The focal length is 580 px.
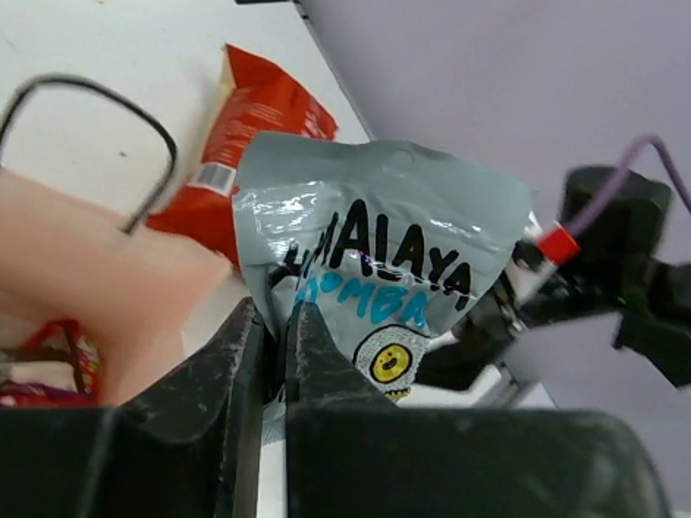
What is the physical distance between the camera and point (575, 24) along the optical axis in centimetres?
70.2

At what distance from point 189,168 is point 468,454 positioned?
673 mm

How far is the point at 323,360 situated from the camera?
10.1 cm

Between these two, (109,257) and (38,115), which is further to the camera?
(38,115)

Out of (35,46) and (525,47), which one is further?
(525,47)

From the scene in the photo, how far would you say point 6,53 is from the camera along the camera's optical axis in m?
0.573

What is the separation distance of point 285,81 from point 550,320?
0.397m

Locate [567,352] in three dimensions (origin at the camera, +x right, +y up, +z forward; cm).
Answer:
(32.3, -13.8, 87.1)

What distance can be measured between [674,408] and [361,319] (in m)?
0.807

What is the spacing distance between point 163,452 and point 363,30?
0.924 meters

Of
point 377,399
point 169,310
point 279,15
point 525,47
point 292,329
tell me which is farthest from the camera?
point 279,15

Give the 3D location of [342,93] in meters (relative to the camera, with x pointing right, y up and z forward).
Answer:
(-0.005, 0.255, 0.885)

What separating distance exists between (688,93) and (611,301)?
34.6cm

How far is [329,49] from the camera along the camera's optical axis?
3.079 feet

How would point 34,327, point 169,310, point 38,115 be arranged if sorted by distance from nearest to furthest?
point 169,310, point 34,327, point 38,115

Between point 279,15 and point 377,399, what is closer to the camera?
point 377,399

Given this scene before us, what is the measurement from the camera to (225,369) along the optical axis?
3.73 inches

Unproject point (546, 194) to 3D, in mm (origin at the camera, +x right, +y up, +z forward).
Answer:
(271, 88, 799)

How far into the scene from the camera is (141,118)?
0.646 metres

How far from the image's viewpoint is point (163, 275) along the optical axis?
1.110 ft

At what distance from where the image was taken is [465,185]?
0.151m

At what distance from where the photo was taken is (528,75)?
758 mm

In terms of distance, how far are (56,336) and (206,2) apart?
1.693 feet
